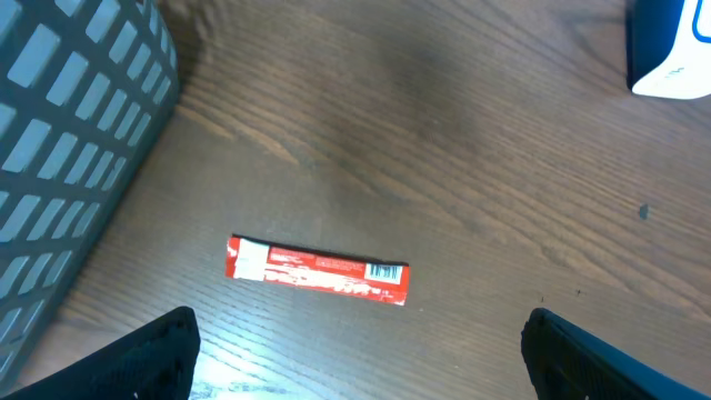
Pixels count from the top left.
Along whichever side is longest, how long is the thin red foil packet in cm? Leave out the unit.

16.0

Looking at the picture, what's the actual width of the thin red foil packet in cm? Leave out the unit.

3.3

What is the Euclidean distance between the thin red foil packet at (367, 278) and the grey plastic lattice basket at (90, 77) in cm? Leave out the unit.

24.0

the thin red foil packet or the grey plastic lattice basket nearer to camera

grey plastic lattice basket

